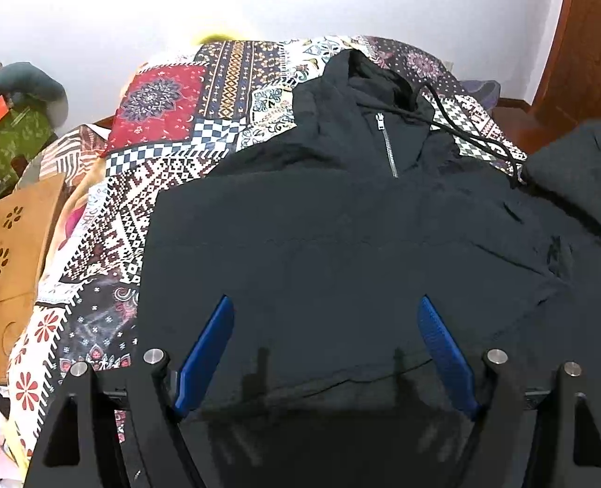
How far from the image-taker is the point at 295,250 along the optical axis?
0.769 feet

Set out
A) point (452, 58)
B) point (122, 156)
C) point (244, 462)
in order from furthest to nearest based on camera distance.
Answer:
1. point (452, 58)
2. point (122, 156)
3. point (244, 462)

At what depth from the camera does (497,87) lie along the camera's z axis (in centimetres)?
110.9

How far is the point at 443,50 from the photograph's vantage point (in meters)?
1.182

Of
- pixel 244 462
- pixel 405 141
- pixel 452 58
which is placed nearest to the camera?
pixel 244 462

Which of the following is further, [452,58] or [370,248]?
[452,58]

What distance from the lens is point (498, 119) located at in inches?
54.04

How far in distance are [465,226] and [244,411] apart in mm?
259

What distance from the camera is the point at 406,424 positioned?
0.485ft

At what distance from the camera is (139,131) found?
0.378m

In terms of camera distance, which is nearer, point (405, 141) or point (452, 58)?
point (405, 141)

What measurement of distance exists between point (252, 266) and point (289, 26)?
1.280 meters

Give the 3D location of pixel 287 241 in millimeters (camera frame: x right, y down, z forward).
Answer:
(-11, -2, 239)

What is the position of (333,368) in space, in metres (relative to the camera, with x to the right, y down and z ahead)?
(0.020, 0.083, 0.176)

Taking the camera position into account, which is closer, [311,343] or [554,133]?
[311,343]

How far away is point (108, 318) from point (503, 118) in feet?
6.859

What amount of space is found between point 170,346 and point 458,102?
0.656 metres

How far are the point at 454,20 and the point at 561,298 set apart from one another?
5.288 ft

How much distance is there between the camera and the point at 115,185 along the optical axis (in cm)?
36.4

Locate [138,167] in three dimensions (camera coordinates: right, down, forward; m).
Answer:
(-0.240, -0.106, 0.363)

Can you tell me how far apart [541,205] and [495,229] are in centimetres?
10.7

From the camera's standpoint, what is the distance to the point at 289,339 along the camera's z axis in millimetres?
190

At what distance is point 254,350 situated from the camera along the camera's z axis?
0.601 feet
